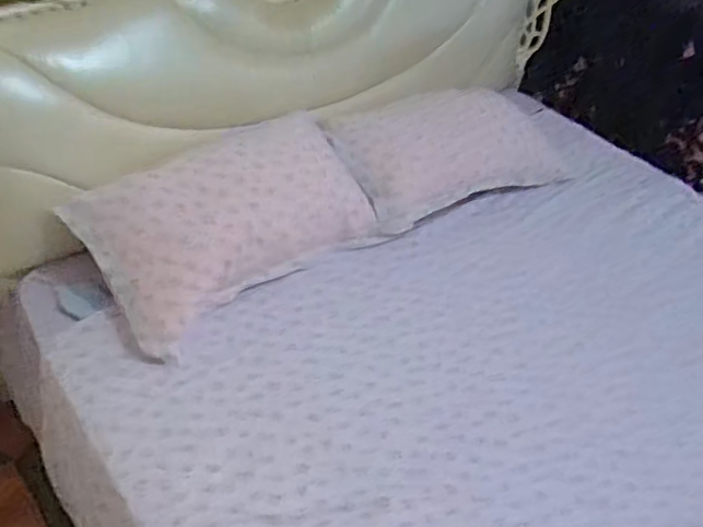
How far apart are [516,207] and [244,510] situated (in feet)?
4.032

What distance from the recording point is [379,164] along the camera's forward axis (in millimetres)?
1683

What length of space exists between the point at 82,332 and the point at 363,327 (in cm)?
58.5

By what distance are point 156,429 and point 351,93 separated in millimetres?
1154

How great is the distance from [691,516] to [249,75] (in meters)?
1.383

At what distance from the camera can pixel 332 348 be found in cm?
131.6

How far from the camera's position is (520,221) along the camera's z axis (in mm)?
1924

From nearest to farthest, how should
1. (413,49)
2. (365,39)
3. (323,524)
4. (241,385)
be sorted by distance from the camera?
(323,524), (241,385), (365,39), (413,49)

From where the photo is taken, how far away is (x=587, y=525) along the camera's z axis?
1.148 metres

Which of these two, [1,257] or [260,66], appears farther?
[260,66]

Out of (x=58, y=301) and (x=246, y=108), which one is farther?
(x=246, y=108)

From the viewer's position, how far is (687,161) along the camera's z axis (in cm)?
262.7

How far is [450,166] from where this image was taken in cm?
167.6

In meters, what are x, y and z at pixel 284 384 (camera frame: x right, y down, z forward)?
(-0.135, 0.244, 1.262)

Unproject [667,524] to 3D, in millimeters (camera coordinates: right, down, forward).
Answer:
(551, 456, 1130)

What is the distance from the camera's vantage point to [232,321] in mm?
1320

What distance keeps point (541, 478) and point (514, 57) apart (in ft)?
5.317

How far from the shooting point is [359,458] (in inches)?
45.97

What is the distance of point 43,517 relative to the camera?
1.460 m

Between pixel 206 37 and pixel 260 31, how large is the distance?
6.02 inches

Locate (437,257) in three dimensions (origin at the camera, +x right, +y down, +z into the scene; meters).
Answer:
(0.211, -0.015, 1.556)

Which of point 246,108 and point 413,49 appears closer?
point 246,108

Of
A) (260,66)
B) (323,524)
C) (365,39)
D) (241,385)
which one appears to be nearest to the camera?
(323,524)
